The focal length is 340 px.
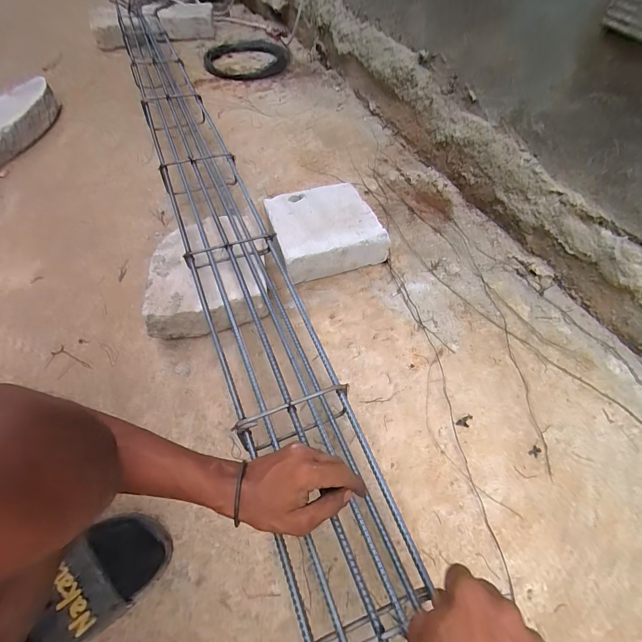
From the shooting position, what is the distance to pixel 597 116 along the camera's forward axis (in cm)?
54.0

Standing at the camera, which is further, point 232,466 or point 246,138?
point 246,138

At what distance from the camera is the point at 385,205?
83.6cm

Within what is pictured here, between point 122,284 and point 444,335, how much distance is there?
25.01 inches

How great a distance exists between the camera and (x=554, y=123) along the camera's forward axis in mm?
603

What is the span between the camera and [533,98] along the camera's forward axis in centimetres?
63.2

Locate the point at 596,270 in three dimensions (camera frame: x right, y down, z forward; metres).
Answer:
(0.492, -0.090, 0.609)

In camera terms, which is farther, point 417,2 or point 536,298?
point 417,2

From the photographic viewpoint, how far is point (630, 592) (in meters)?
0.43

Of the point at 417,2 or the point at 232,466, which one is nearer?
the point at 232,466

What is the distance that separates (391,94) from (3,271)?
1.03 meters

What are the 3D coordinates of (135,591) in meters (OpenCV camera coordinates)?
(-0.214, 0.313, 0.393)

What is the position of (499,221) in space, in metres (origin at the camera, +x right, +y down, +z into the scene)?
(0.402, -0.224, 0.768)

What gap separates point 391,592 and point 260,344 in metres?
0.39

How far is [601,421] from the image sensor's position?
542 mm

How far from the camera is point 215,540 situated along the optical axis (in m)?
0.44

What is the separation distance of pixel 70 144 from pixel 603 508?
1.55 m

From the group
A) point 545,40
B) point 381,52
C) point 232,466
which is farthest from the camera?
point 381,52

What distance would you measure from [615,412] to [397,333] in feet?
1.20

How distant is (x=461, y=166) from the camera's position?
814 millimetres

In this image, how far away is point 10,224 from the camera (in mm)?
817

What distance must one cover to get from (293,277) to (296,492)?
0.43 meters

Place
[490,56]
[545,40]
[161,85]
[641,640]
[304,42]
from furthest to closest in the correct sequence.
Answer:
[304,42] > [161,85] > [490,56] > [545,40] > [641,640]
